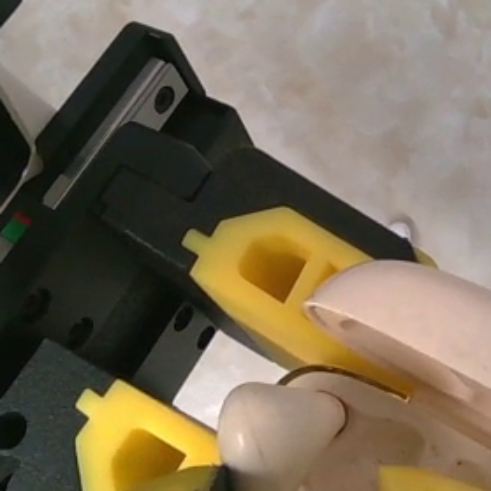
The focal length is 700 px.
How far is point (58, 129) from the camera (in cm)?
13.0
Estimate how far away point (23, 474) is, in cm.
10.8
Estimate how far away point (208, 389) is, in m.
0.399
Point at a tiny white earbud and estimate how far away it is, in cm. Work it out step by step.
Position in the image: (273, 428)
Opposite edges: (232, 486), (300, 390)
Size in the image = sqrt((300 - 232)^2 + (486 - 390)^2) = 118 px
True size ≈ 1.6 cm
Depth = focal length * true size / size in the image = 700 * 1.6 / 118 = 9.5 cm
